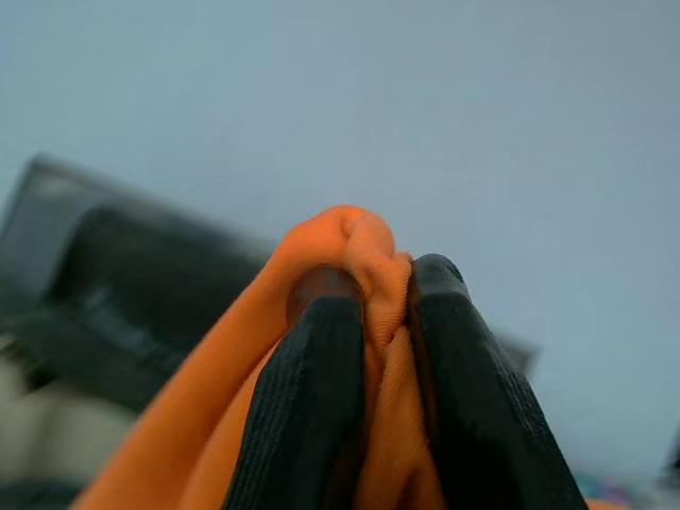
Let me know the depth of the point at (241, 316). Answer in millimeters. Close to 98 millimeters.
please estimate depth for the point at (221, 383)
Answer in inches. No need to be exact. 4 inches.
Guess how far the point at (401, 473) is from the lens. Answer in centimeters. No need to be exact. About 6 centimeters.
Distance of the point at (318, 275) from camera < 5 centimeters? No
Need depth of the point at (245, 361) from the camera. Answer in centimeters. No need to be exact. 9 centimeters, roughly.
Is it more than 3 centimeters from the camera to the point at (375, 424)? Yes
